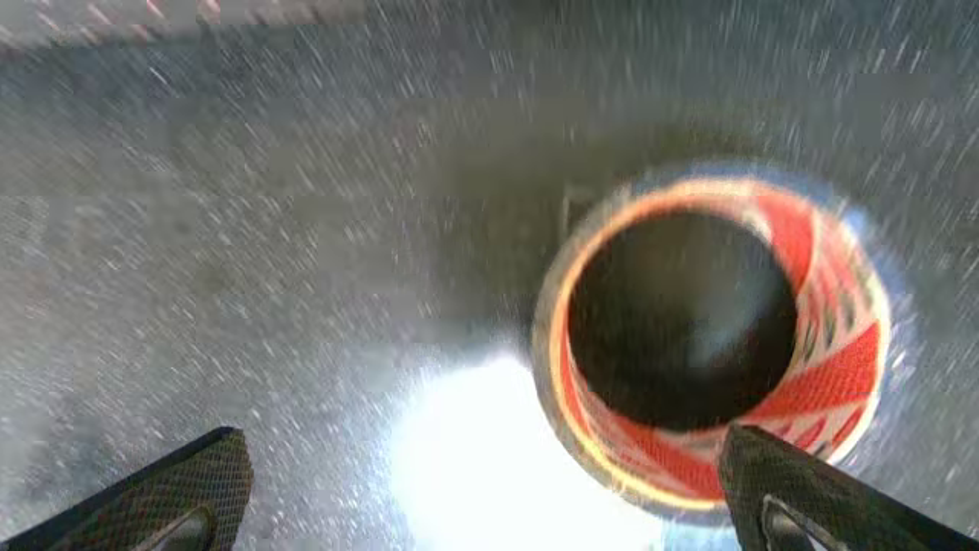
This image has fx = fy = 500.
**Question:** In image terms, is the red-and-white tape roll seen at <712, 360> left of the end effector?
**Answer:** no

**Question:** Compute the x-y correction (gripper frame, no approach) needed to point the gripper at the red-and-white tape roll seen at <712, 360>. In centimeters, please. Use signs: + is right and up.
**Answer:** 7.5, -3.0

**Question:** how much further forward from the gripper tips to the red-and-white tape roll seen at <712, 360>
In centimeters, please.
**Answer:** 6.5

